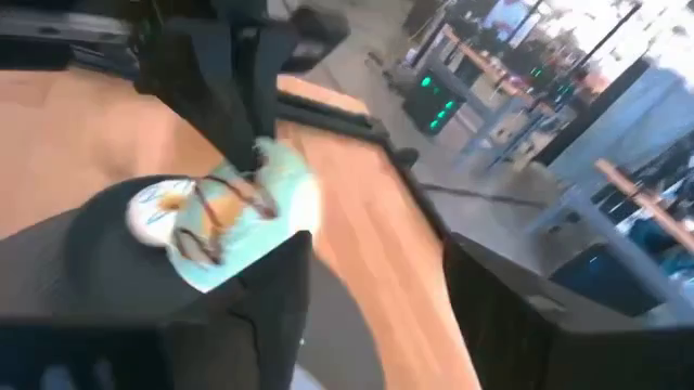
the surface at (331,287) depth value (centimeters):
43
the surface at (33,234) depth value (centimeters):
30
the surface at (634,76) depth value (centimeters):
349
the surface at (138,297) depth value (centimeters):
30
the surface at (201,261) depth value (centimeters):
17
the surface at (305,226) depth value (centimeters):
17
